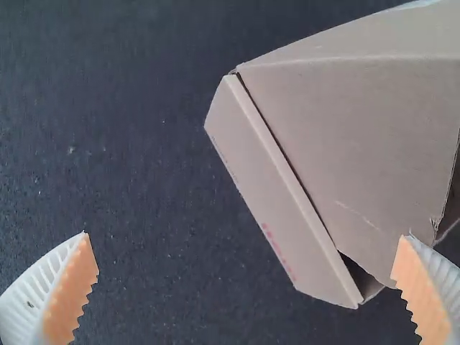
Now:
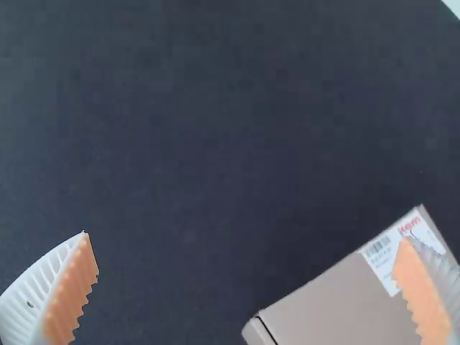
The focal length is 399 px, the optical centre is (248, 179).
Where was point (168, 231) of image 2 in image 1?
[135, 32]
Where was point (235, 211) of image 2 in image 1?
[217, 11]
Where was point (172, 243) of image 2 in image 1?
[139, 45]
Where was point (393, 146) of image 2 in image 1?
out of view
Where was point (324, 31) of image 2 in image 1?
out of view
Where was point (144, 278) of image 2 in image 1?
[101, 88]
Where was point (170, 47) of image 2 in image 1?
out of view
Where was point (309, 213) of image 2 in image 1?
[305, 21]
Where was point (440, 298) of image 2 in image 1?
on the gripper
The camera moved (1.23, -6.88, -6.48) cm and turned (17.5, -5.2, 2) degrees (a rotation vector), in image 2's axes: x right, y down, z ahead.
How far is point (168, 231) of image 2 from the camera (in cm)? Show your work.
In image 1: (135, 32)
Lens distortion: too large to triangulate
Depth ≈ 35.8 cm
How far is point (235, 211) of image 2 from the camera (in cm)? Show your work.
In image 1: (217, 11)
Lens distortion: too large to triangulate
Depth ≈ 37.4 cm
